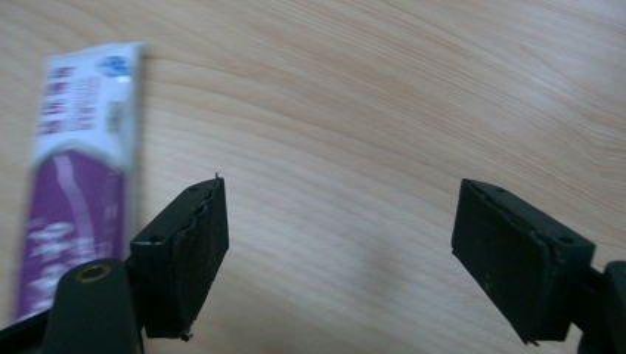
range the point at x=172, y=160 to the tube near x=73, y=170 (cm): 3.7
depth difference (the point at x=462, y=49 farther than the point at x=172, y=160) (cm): 3.8
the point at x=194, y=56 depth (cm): 16.9
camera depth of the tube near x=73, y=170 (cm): 12.3
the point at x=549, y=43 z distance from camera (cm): 19.0
